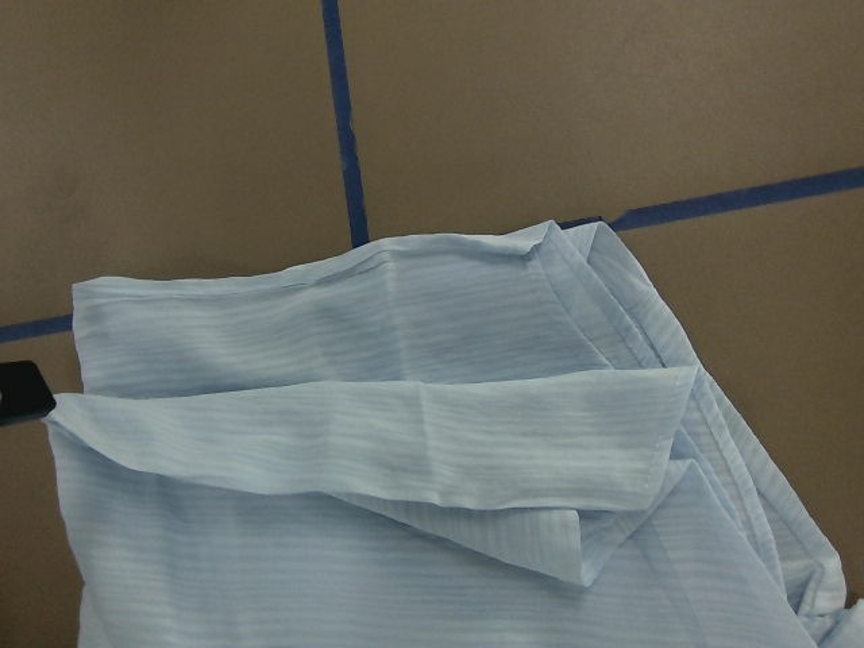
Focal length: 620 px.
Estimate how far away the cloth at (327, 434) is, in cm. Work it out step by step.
Physical size ~ 34.3 cm
Edge pixels: (50, 434), (752, 434)
Size in the image = 752 - 50 = 702 px
Distance from the camera = focal length * physical size / size in the image = 620 * 34.3 / 702 = 30.3 cm
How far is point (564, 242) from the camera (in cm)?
31.1
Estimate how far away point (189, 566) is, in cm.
31.3
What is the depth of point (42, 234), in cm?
37.7
